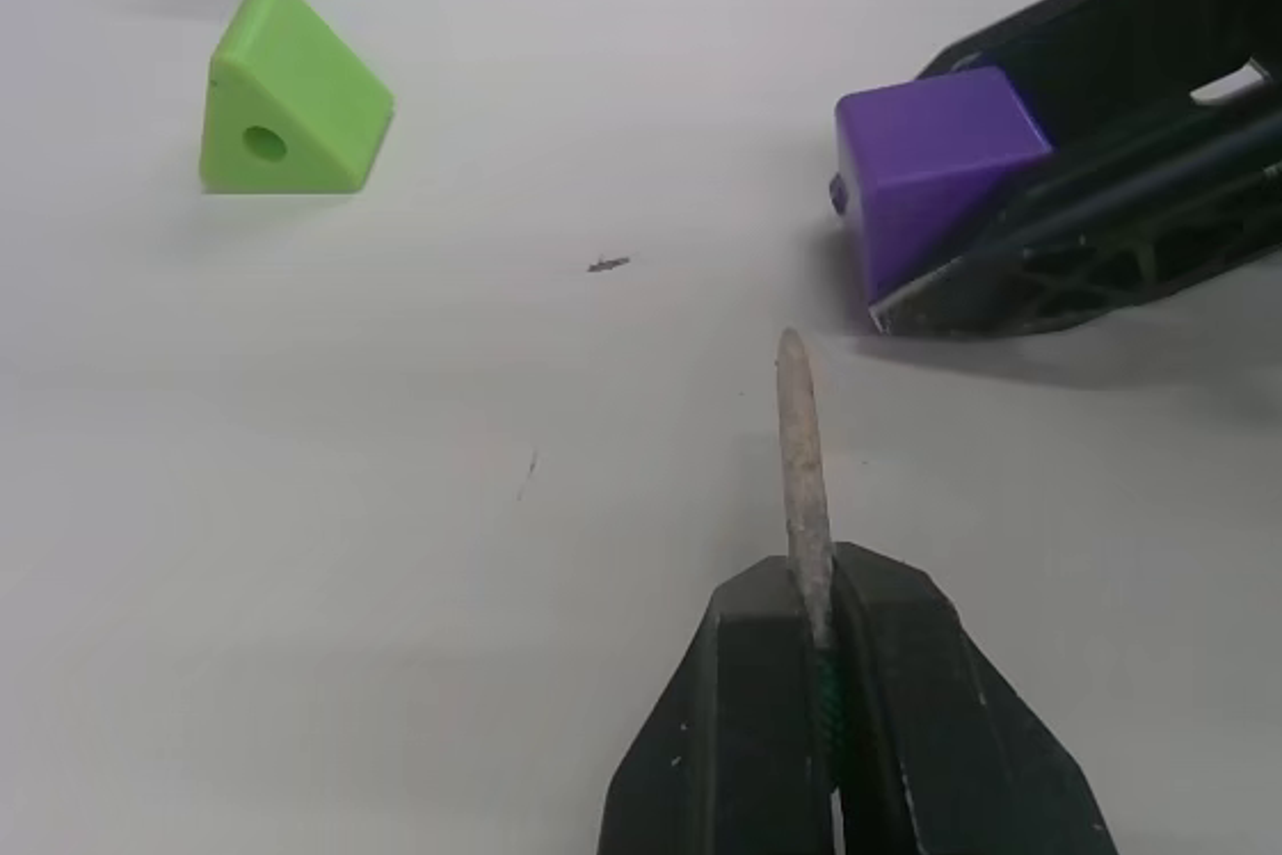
For the light green block, the width is 3.7 cm.
The light green block is at a depth of 16.4 cm.
